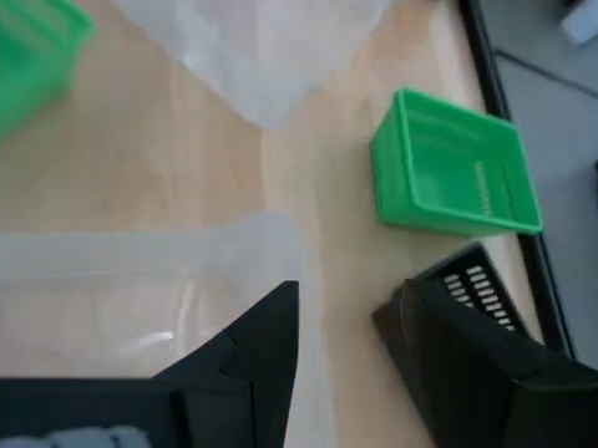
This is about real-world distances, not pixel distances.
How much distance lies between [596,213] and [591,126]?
641 mm

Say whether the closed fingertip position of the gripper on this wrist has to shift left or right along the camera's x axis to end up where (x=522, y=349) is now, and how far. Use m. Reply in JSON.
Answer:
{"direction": "right", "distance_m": 0.023}

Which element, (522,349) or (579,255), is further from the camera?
(579,255)

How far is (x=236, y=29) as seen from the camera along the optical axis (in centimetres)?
36.2

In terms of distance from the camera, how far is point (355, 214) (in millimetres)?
345

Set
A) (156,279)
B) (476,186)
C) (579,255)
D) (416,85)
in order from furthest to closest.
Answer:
(579,255) > (416,85) > (476,186) > (156,279)

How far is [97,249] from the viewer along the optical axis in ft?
0.827

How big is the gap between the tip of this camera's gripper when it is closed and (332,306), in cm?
20.2

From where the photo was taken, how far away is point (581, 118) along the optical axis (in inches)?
92.43

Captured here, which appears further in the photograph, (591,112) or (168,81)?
(591,112)

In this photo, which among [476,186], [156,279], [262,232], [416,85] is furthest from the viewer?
[416,85]

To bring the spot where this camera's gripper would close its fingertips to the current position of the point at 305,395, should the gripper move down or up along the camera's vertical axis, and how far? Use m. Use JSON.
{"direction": "down", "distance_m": 0.098}

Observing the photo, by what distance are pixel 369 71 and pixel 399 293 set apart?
0.763 ft

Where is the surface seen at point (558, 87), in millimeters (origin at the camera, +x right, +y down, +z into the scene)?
(1568, -824, 2368)

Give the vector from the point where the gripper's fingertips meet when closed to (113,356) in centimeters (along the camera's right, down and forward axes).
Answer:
(-12.1, 5.8, 12.7)

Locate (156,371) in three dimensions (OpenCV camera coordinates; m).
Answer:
(-0.085, 0.088, 0.242)

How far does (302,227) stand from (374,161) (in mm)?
99

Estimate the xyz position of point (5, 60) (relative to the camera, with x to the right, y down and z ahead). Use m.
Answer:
(-0.191, -0.107, 0.267)

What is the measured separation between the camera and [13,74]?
0.266 m

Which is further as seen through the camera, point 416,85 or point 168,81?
point 416,85

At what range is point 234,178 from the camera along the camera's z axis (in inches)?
12.17

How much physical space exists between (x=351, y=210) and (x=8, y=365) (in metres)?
0.252

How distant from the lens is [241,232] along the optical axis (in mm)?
296

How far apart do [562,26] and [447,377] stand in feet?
11.288

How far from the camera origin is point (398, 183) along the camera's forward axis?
32.2cm

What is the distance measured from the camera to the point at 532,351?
2.56 inches

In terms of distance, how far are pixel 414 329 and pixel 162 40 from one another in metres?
0.318
